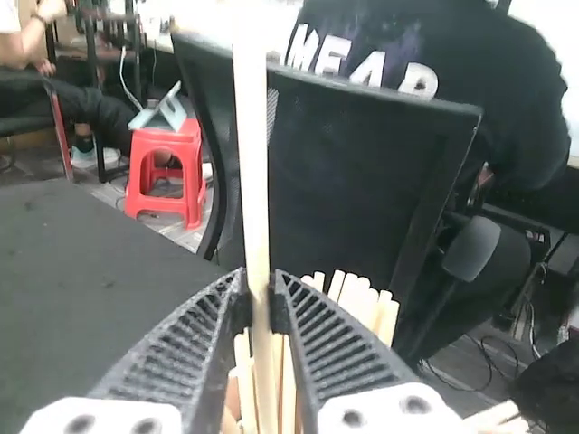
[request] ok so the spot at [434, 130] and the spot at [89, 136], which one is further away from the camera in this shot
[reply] The spot at [89, 136] is the more distant one.
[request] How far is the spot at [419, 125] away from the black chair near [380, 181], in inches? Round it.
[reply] About 4in, straight-line.
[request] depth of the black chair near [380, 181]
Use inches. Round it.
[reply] The depth is 21in.
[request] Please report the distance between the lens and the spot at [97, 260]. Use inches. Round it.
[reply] Approximately 17in.
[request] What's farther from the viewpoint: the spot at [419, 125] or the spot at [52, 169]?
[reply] The more distant is the spot at [52, 169].
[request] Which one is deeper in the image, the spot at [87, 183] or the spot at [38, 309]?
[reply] The spot at [87, 183] is further away.
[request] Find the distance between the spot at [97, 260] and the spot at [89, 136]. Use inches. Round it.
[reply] The distance is about 73in.
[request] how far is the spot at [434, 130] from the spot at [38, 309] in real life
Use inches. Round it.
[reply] The distance is about 17in.
